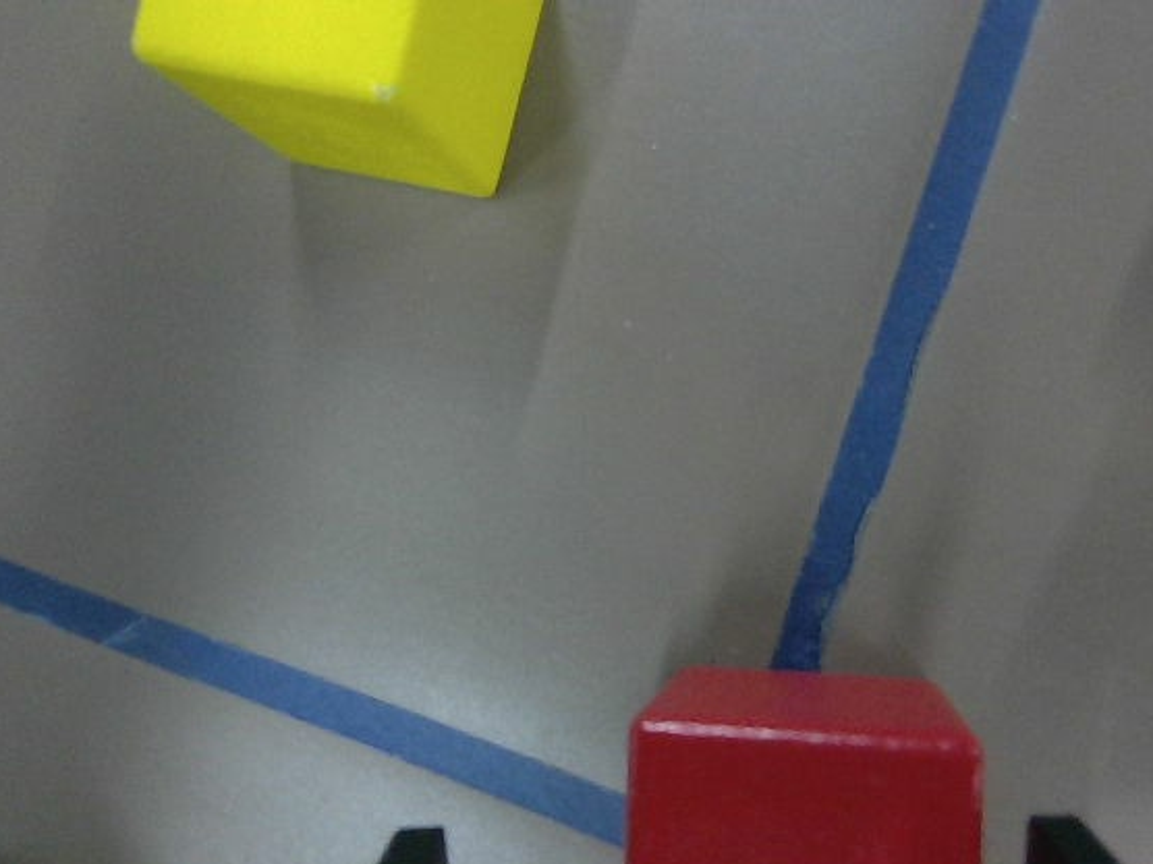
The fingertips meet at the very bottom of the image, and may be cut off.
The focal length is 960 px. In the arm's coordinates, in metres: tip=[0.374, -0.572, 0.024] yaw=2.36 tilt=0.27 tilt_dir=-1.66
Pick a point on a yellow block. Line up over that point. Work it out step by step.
Yellow block: pixel (399, 92)
Going straight down, the gripper lands at: (730, 844)
Error right in the image ≈ -0.046 m
Error up in the image ≈ 0.121 m
Image right, in the arm's axes = (cos(yaw), sin(yaw)) = (cos(2.36), sin(2.36)) = (-0.710, 0.704)
Image up, in the arm's axes = (-sin(yaw), cos(yaw)) = (-0.704, -0.710)
Move = error right × image right + error up × image up = -0.046 × (-0.710, 0.704) + 0.121 × (-0.704, -0.710) = (-0.053, -0.118) m
New position = tip + move = (0.374, -0.572) + (-0.053, -0.118) = (0.321, -0.690) m
Length of the move = √((-0.053)² + (-0.118)²) = 0.129 m
Lined up already (within 0.02 m)? 0.129 ≥ 0.02, so no
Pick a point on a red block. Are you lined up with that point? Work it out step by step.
Red block: pixel (805, 807)
Going straight down, the gripper lands at: (730, 844)
Error right in the image ≈ 0.013 m
Error up in the image ≈ 0.012 m
Image right, in the arm's axes = (cos(yaw), sin(yaw)) = (cos(2.36), sin(2.36)) = (-0.710, 0.704)
Image up, in the arm's axes = (-sin(yaw), cos(yaw)) = (-0.704, -0.710)
Move = error right × image right + error up × image up = 0.013 × (-0.710, 0.704) + 0.012 × (-0.704, -0.710) = (-0.018, 0.001) m
New position = tip + move = (0.374, -0.572) + (-0.018, 0.001) = (0.356, -0.571) m
Length of the move = √((-0.018)² + 0.001²) = 0.018 m
Lined up (within 0.02 m)? 0.018 < 0.02, so yes
